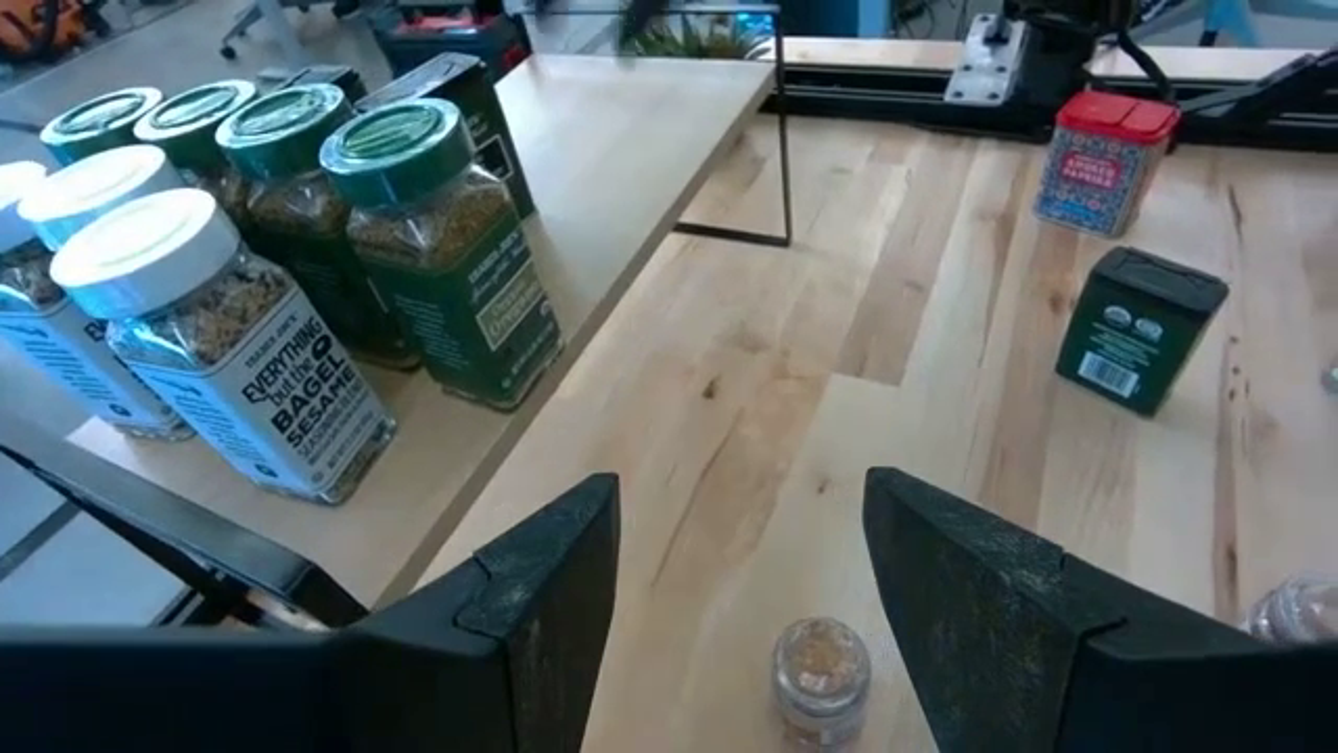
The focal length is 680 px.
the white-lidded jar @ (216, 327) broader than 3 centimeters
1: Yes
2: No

1

